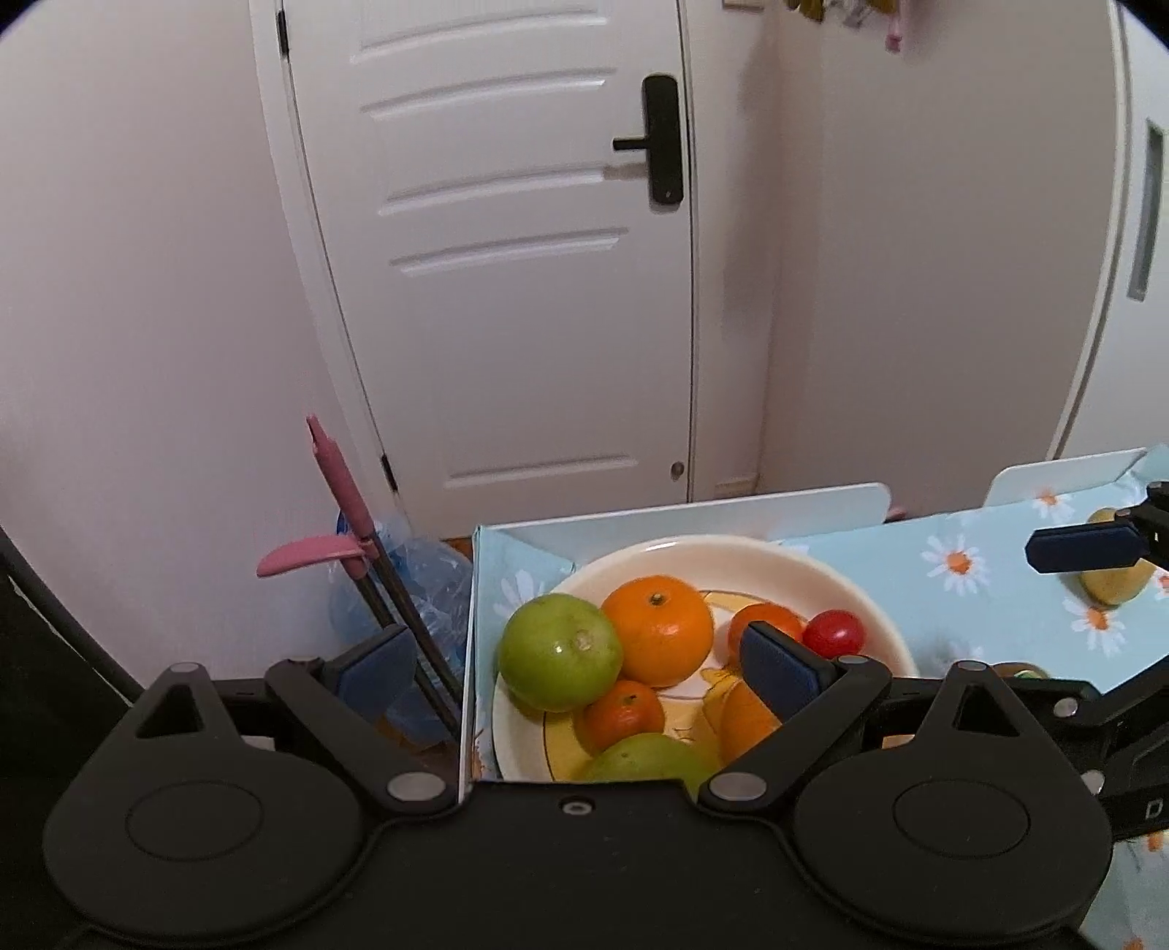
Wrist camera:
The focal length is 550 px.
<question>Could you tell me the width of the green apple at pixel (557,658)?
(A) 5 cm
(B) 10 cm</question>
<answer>A</answer>
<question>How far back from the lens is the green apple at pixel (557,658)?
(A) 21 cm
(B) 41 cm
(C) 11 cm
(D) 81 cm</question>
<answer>A</answer>
